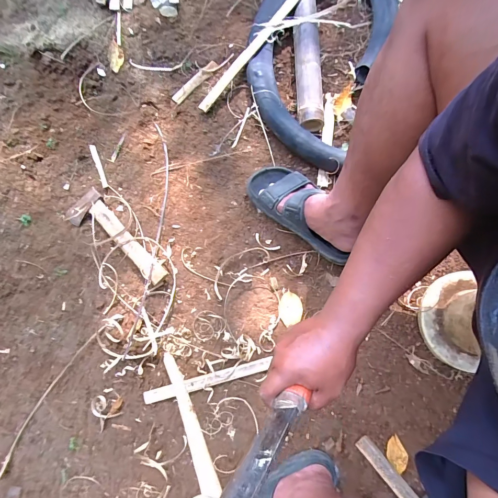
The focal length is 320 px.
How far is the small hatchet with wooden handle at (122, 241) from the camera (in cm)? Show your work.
Edge pixels: (77, 201), (159, 283)
True span ≈ 25.3 cm
Span in the image = sqrt((159 - 77)^2 + (283 - 201)^2) = 116 px
Depth = focal length * true span / span in the image = 320 * 25.3 / 116 = 69.8 cm
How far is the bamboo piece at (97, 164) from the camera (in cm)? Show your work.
Edge pixels: (91, 144), (106, 188)
True span ≈ 11.0 cm
Span in the image = sqrt((106 - 91)^2 + (188 - 144)^2) = 46 px
Depth = focal length * true span / span in the image = 320 * 11.0 / 46 = 76.5 cm
